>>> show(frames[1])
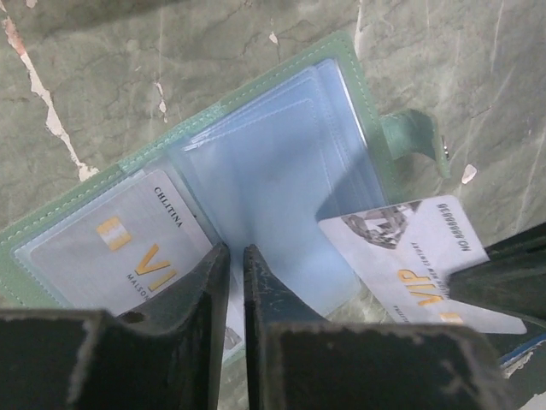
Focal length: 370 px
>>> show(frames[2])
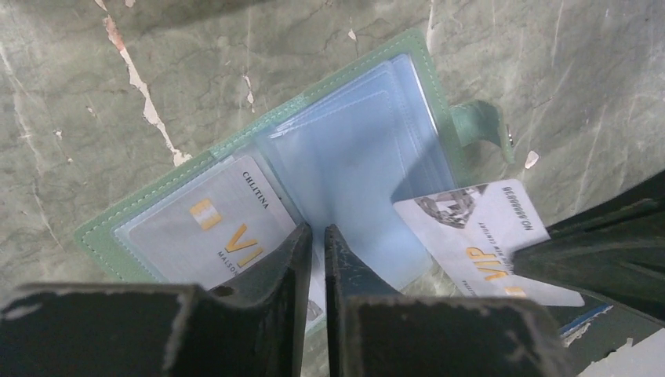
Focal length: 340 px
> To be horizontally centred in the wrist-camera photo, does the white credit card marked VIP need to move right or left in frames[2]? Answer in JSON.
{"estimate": "left"}
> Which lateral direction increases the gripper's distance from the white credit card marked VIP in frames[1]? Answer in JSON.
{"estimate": "left"}
